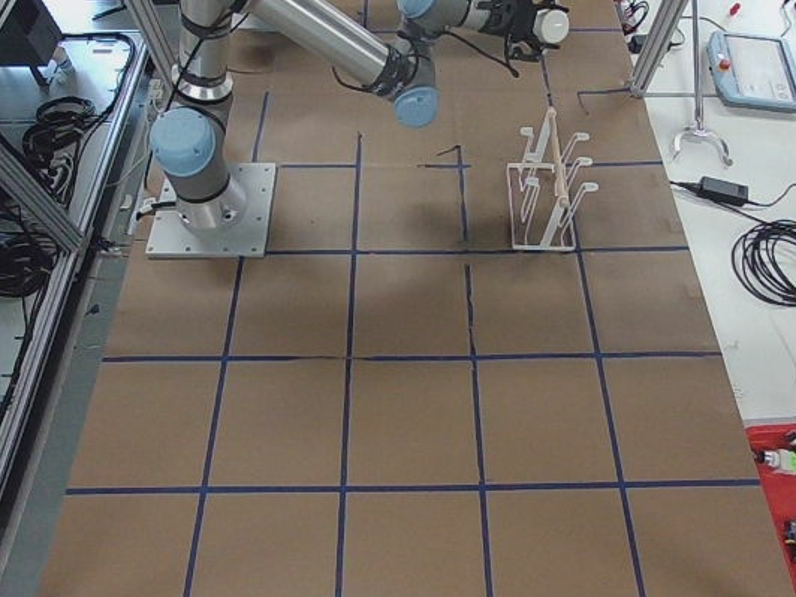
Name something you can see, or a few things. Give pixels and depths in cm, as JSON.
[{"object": "coiled black cable", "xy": [783, 262], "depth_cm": 123.7}, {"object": "blue teach pendant tablet", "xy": [757, 72], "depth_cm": 152.0}]
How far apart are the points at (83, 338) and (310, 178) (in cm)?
122.9
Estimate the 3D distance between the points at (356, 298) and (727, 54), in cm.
126.7
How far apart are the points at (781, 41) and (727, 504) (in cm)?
134.3
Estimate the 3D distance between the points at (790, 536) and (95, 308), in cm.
206.9
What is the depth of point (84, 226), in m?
2.028
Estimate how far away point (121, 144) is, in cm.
226.1
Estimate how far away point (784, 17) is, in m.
1.671
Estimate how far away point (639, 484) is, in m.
0.941
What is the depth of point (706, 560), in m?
0.882
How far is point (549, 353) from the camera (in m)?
1.059
